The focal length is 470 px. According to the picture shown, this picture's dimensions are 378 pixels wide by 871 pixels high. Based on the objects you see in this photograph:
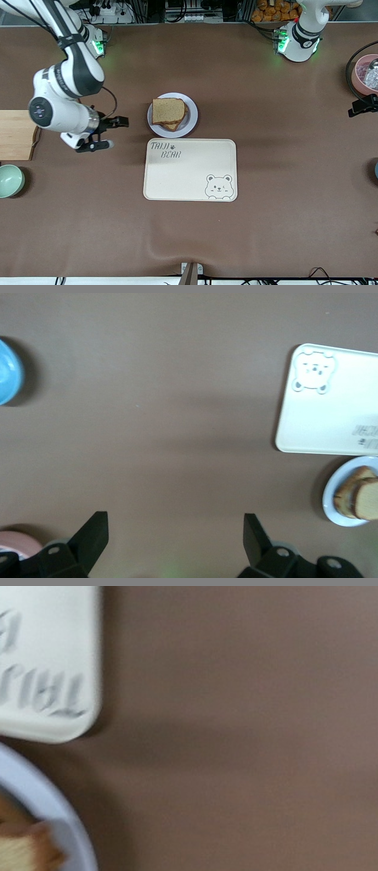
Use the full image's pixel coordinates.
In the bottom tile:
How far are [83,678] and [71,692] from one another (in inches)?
0.59

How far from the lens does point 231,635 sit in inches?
11.42

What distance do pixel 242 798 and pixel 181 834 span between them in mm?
57

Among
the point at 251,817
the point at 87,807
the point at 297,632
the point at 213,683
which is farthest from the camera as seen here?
the point at 87,807

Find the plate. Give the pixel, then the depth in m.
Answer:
(66, 845), 0.341 m

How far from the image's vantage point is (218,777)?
0.326m

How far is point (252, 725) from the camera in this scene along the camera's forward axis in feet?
1.007

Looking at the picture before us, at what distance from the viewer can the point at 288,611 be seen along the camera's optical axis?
0.278 m

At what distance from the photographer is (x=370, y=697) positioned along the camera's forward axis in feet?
0.930

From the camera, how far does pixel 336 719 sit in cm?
29.3

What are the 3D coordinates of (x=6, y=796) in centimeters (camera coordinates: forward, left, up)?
(34.4, 13.5, -5.0)

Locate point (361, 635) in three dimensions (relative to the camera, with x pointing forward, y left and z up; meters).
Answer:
(0.273, -0.100, 0.054)

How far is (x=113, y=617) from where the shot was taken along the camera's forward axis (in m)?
0.304

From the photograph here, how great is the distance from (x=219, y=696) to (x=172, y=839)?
11.9 cm

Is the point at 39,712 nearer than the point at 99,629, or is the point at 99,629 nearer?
the point at 99,629

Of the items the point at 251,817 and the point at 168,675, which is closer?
the point at 168,675

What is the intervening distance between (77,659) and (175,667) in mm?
67

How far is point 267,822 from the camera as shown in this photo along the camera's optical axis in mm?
329
